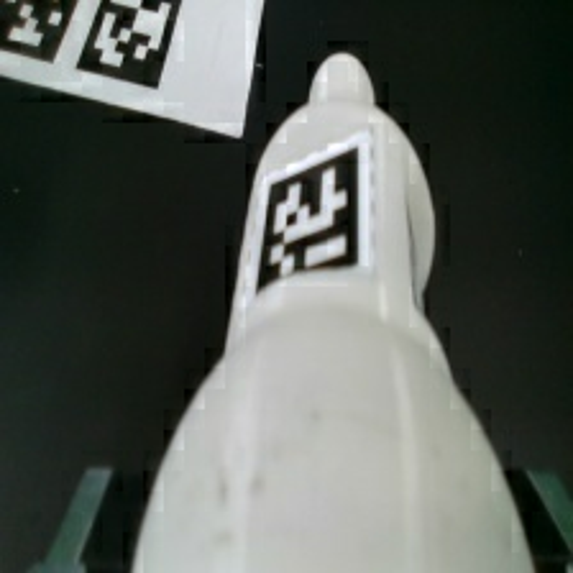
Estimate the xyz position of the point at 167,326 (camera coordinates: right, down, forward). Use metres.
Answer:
(-0.054, 0.011, 0.176)

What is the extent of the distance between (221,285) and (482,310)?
12.1 cm

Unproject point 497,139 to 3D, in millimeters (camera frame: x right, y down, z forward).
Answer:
(113, -44, 223)

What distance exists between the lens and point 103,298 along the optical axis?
17.9 cm

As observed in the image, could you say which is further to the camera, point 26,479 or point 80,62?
point 80,62

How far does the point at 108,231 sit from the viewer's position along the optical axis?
19.0 cm

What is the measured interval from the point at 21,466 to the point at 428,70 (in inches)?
9.03

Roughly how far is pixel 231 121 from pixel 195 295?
62 mm

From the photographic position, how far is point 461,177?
21.2 centimetres

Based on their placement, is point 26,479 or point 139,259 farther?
point 139,259

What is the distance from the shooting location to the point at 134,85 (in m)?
0.22

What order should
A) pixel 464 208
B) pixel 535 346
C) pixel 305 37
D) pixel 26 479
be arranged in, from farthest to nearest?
1. pixel 305 37
2. pixel 464 208
3. pixel 535 346
4. pixel 26 479

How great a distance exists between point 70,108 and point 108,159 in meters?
0.03

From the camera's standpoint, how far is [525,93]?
23.5cm

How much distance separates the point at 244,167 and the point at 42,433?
110mm

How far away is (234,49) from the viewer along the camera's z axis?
0.764 feet

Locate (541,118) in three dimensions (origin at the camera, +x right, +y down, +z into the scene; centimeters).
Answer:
(14.2, -5.2, 22.9)

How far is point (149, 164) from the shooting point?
0.667 feet

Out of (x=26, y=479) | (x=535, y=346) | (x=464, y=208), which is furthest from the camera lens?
(x=464, y=208)

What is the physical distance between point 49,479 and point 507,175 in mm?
227

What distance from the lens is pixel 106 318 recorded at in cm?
17.6

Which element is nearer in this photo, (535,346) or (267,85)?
(535,346)

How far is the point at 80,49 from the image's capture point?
0.23 meters
